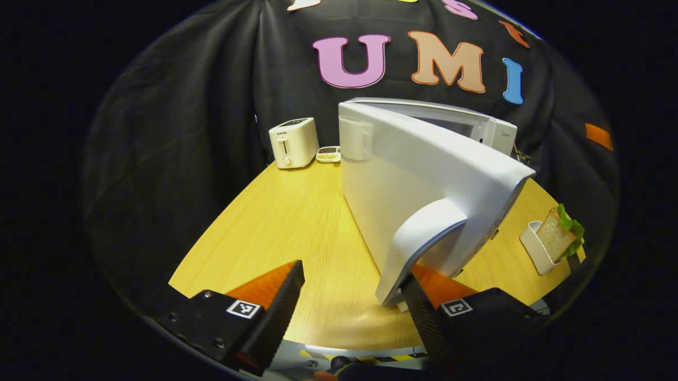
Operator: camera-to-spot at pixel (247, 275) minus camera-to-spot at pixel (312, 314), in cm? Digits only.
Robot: 5.3
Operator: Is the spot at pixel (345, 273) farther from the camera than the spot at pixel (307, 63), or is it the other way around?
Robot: spot at pixel (307, 63)
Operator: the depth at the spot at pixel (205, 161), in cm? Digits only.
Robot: 50.0
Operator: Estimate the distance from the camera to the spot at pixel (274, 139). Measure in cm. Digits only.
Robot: 52.8
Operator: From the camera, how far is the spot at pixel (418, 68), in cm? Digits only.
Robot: 49.3
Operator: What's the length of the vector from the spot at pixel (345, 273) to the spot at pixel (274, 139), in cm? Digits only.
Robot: 47.8
